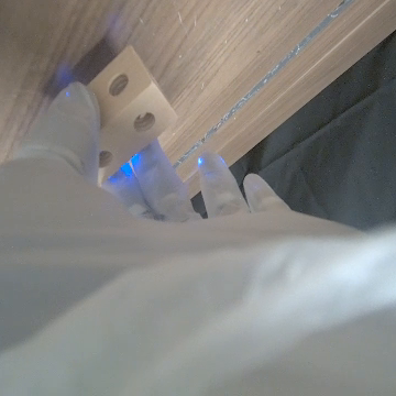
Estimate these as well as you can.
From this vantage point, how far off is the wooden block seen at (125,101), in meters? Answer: 0.114 m
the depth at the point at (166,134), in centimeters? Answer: 27.4 cm
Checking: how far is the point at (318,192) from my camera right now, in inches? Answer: 21.5 in
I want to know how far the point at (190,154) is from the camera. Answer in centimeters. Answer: 37.1 cm
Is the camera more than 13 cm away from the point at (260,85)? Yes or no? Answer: Yes
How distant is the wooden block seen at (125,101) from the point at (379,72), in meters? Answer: 0.552 m
